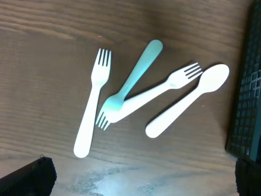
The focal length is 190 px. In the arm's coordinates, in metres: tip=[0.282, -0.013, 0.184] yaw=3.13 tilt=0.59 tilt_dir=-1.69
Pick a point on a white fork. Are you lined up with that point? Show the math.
White fork: pixel (92, 105)
Where the gripper would land: (132, 138)
Offset right in the image ≈ -0.060 m
Offset up in the image ≈ 0.048 m
Image right, in the arm's axes = (cos(yaw), sin(yaw)) = (cos(3.13), sin(3.13)) = (-1.000, 0.012)
Image up, in the arm's axes = (-sin(yaw), cos(yaw)) = (-0.012, -1.000)
Move = offset right × image right + offset up × image up = -0.060 × (-1.000, 0.012) + 0.048 × (-0.012, -1.000) = (0.059, -0.049) m
Goal = tip + move = (0.282, -0.013) + (0.059, -0.049) = (0.341, -0.062) m
Length of the move = √(0.059² + (-0.049)²) = 0.077 m
Lined up (within 0.02 m)? 0.077 ≥ 0.02, so no
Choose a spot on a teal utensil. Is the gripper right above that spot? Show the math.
Teal utensil: pixel (140, 67)
Where the gripper would land: (132, 138)
Offset right in the image ≈ 0.011 m
Offset up in the image ≈ 0.109 m
Image right, in the arm's axes = (cos(yaw), sin(yaw)) = (cos(3.13), sin(3.13)) = (-1.000, 0.012)
Image up, in the arm's axes = (-sin(yaw), cos(yaw)) = (-0.012, -1.000)
Move = offset right × image right + offset up × image up = 0.011 × (-1.000, 0.012) + 0.109 × (-0.012, -1.000) = (-0.012, -0.109) m
Goal = tip + move = (0.282, -0.013) + (-0.012, -0.109) = (0.270, -0.122) m
Length of the move = √((-0.012)² + (-0.109)²) = 0.110 m
Lined up (within 0.02 m)? 0.110 ≥ 0.02, so no
